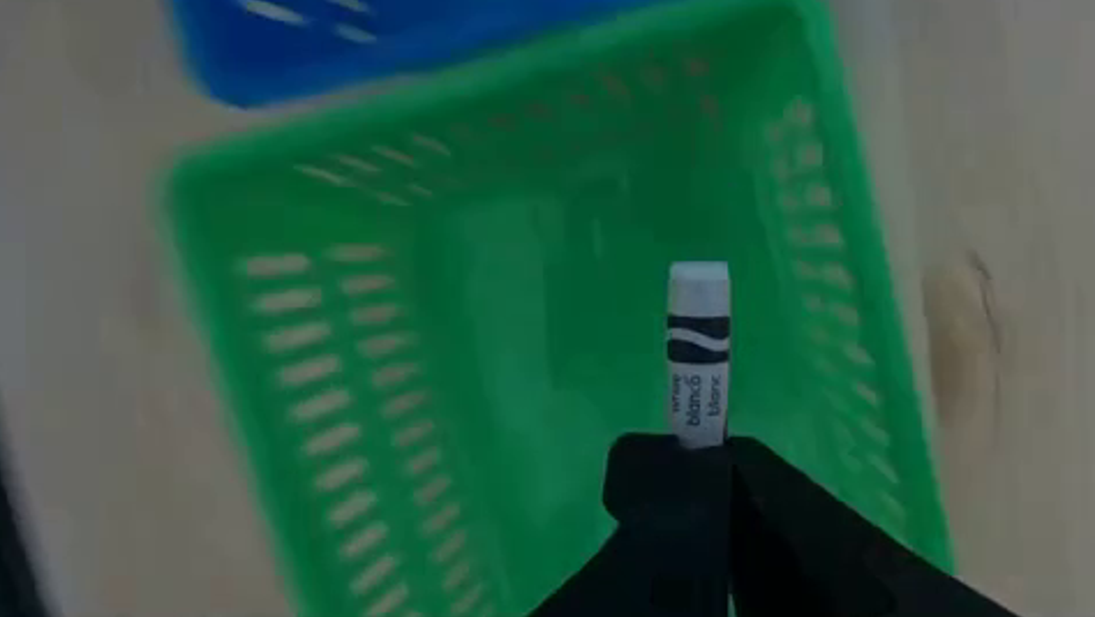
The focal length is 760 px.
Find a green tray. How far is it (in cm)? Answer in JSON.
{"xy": [430, 236], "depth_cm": 17.5}
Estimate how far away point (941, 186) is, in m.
0.16
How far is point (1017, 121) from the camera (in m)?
0.16
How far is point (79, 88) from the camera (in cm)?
18.0
